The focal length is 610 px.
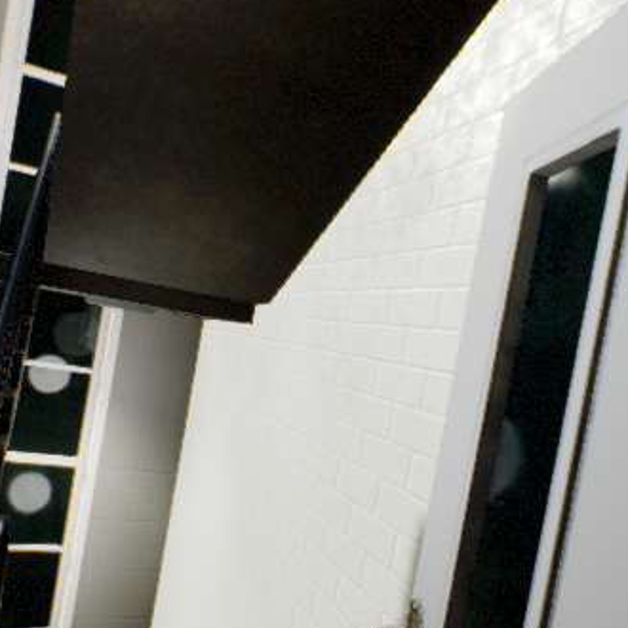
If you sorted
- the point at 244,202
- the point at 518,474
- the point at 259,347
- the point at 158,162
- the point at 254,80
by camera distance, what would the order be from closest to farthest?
the point at 518,474 < the point at 254,80 < the point at 158,162 < the point at 244,202 < the point at 259,347

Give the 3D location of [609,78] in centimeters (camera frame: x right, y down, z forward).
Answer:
(43, -34, 93)

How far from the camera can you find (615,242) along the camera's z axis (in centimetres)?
81

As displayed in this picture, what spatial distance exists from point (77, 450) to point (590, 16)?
5460 mm

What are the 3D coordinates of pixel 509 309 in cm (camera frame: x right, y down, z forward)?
(34, 0, 108)

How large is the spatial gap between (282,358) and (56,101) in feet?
11.8

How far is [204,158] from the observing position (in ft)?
10.3

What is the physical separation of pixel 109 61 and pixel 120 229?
113 cm

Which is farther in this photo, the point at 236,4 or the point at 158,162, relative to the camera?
the point at 158,162

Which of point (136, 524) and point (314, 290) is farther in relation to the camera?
point (136, 524)

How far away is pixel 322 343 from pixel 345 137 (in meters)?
1.09

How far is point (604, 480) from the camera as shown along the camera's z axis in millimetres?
738

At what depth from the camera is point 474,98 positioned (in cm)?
253

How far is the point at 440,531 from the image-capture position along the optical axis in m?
1.18

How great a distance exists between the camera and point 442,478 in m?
1.22

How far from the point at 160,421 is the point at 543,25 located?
4.86 meters

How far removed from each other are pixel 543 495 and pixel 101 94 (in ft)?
8.52

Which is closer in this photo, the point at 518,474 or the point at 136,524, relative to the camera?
the point at 518,474

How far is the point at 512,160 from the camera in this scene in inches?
47.6

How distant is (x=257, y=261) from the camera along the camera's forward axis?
3.93m

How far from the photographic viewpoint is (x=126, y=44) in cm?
259

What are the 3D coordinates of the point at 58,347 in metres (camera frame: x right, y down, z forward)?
(-2.44, 0.34, 5.76)

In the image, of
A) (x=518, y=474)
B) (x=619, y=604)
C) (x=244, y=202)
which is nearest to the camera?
(x=619, y=604)
